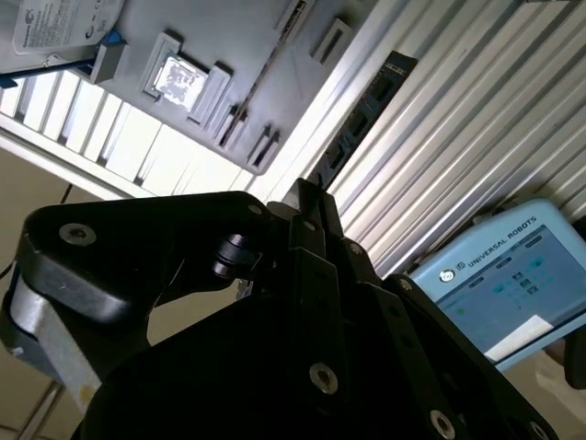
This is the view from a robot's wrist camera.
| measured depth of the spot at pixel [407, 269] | 437 millimeters |
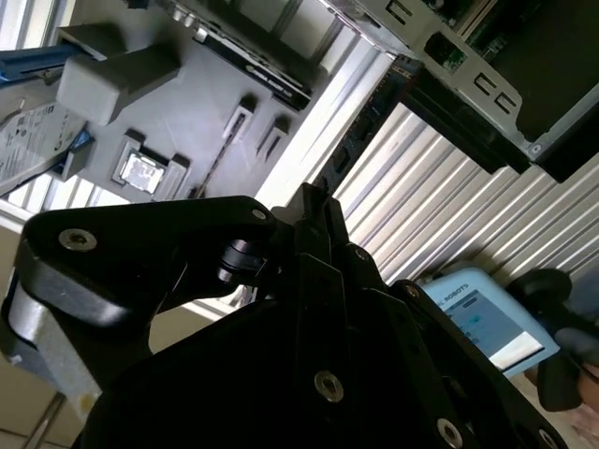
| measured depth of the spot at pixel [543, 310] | 436 millimeters |
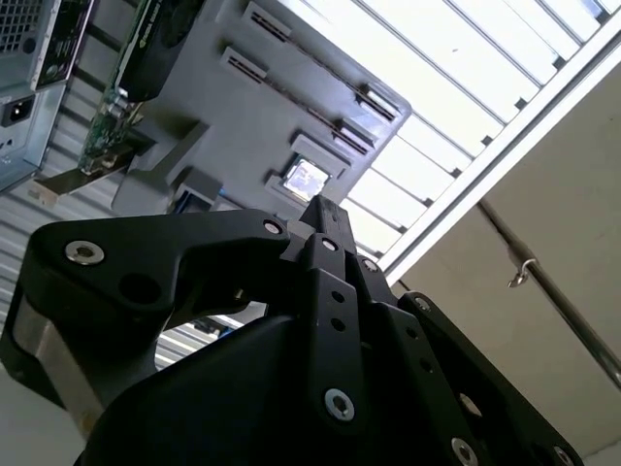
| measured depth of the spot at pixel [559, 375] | 1726 millimeters |
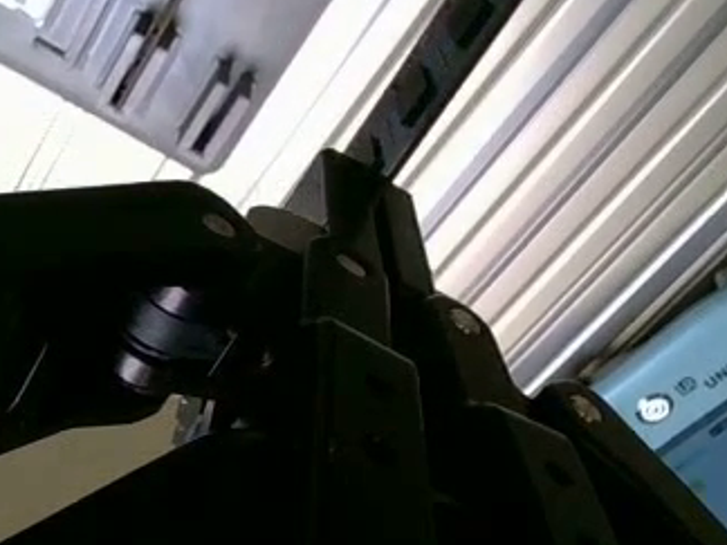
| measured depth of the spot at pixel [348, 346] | 94 millimeters |
